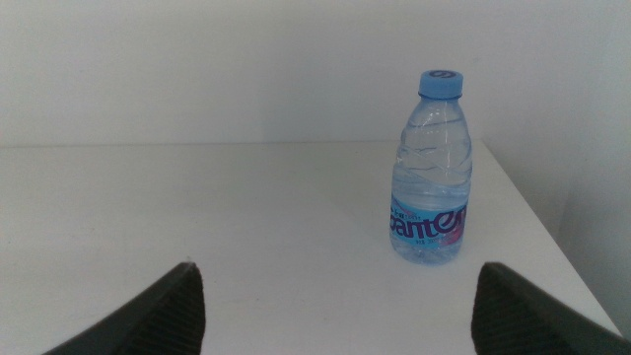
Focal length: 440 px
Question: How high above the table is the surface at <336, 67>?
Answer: Approximately 11.0 centimetres.

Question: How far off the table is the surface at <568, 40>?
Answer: Approximately 13.9 centimetres.

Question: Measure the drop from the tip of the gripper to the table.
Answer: Approximately 17.4 centimetres.

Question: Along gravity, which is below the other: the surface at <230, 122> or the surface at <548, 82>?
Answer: The surface at <230, 122>.

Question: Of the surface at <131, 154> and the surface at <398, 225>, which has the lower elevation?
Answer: The surface at <131, 154>.

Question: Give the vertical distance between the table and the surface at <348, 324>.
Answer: Approximately 0.0 centimetres.

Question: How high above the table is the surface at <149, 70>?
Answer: Approximately 11.0 centimetres.

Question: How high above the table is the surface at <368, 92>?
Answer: Approximately 7.5 centimetres.

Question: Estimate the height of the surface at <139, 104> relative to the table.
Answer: Approximately 6.2 centimetres.

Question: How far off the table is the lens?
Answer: Approximately 25.8 centimetres.

